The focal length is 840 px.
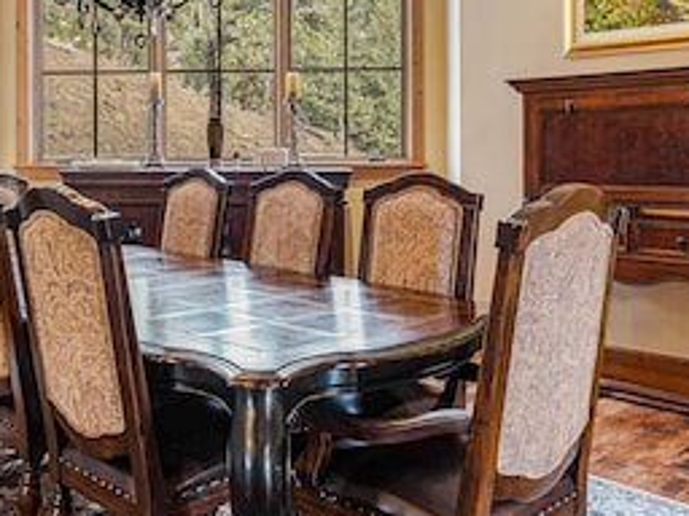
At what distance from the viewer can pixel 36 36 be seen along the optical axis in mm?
5198

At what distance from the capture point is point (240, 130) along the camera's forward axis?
17.6 ft

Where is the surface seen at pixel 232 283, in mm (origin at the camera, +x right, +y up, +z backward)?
(-376, -77, -2766)

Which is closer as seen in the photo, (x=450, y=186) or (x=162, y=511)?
(x=162, y=511)

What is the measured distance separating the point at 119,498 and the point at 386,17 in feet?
13.4

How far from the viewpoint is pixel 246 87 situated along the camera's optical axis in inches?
210

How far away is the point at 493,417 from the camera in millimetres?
1653

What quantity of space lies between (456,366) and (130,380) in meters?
0.89

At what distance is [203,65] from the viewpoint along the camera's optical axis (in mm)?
5300

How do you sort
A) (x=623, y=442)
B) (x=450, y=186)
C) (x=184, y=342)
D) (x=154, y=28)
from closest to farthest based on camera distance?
(x=184, y=342), (x=450, y=186), (x=623, y=442), (x=154, y=28)

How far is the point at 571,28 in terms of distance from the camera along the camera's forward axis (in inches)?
173

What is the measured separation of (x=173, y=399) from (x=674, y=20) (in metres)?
3.03

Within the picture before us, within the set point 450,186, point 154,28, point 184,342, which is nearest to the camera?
point 184,342

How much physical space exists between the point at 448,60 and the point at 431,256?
2784 mm

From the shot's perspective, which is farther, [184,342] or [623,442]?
[623,442]

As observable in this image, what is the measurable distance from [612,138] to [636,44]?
0.64 metres

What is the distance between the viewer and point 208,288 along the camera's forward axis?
2.67 metres

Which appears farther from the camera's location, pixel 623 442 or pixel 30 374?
pixel 623 442

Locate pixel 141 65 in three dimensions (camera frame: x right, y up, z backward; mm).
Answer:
(-1340, 1268, -5295)

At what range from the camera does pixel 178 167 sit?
493cm

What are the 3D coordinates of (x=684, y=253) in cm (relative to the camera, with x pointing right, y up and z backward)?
(140, 4, -371)

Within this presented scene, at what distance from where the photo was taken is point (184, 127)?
17.6ft

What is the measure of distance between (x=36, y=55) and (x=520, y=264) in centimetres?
452
